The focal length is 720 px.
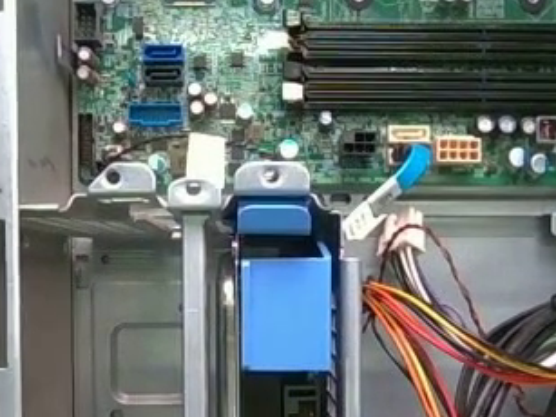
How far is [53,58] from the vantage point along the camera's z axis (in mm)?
290

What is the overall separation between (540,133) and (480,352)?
0.113 metres

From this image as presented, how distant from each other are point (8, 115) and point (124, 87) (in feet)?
0.521

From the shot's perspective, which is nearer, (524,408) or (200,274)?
(200,274)

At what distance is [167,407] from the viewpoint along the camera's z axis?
31.8cm

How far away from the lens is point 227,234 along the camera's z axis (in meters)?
0.177

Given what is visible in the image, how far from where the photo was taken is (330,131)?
317mm

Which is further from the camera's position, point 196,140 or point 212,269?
point 196,140

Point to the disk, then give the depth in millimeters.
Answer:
(281,367), 166 millimeters

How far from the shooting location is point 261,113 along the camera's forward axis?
12.44 inches

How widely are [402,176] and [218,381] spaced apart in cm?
12.4

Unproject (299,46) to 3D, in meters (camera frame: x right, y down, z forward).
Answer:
(0.009, -0.067, 0.307)

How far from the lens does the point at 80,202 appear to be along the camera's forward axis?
0.568 feet

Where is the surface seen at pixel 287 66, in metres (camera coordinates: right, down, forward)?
(0.003, -0.057, 0.299)

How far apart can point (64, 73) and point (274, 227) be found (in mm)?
175

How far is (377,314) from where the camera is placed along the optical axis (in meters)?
0.270

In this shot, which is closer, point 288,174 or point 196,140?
point 288,174

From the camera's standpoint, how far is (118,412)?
1.039 feet
